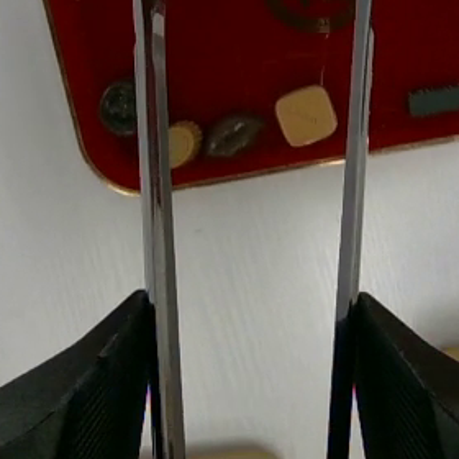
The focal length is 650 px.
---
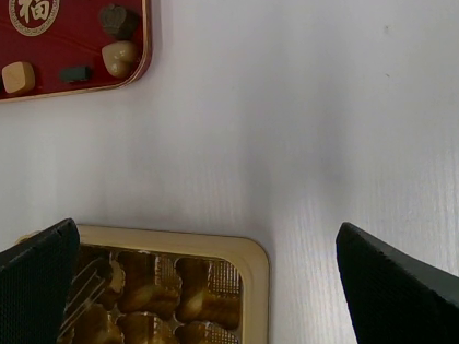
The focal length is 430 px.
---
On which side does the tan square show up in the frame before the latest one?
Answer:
Right
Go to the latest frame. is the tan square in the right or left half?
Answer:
Left
